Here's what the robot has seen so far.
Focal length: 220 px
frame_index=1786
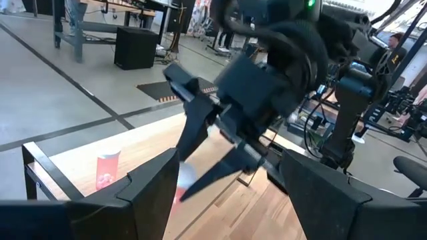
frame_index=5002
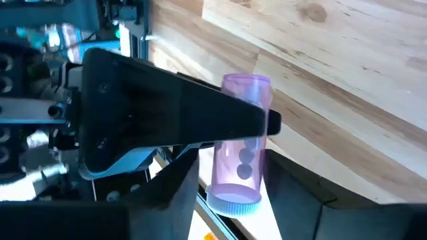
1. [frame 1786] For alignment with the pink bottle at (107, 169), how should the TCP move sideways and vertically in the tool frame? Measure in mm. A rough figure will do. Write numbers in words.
left one hundred thirty-nine millimetres; down eighty-seven millimetres
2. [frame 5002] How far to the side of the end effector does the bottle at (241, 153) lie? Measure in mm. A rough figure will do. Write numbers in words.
right three millimetres
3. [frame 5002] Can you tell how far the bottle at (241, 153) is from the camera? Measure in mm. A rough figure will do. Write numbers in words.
one hundred five millimetres
